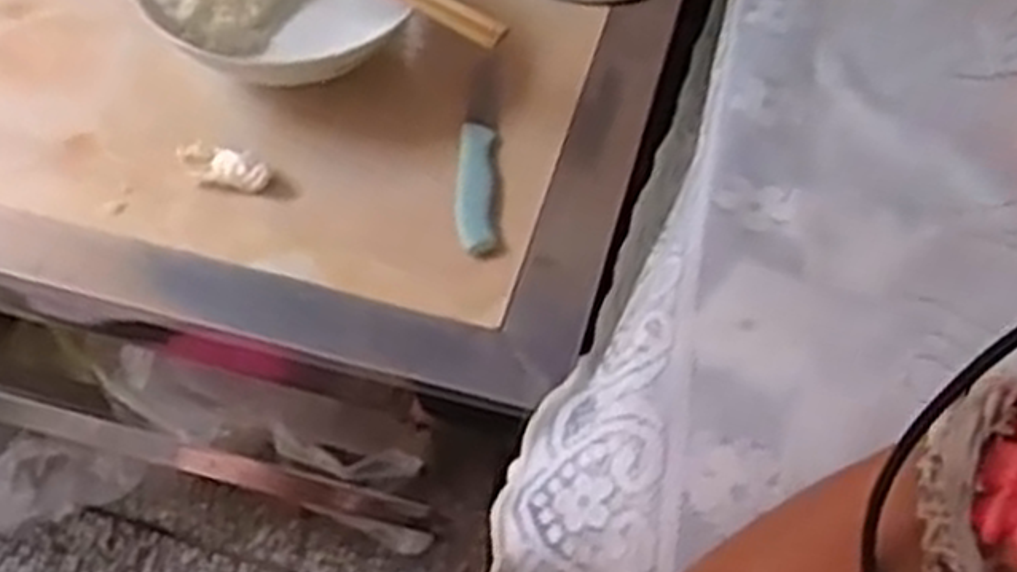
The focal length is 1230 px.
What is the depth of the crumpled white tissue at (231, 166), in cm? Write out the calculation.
Edges: (178, 159), (274, 180)
True size ≈ 5.1 cm
Apparent size = sqrt((274 - 178)^2 + (180 - 159)^2) = 98 px
Distance = focal length * true size / apparent size = 1230 * 5.1 / 98 = 64.0 cm
